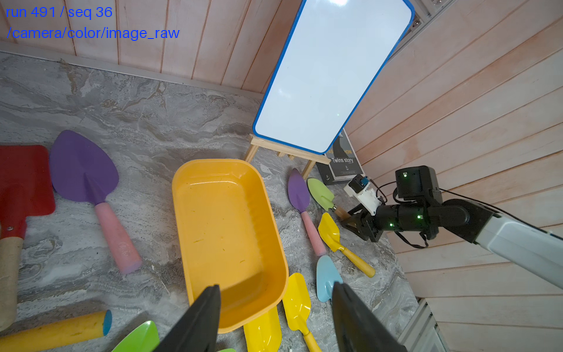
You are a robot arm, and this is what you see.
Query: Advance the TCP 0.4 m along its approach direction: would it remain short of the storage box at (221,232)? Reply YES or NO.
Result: NO.
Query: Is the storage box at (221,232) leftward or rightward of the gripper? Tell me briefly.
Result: To bring the tool in line with the storage box at (221,232), nudge it left.
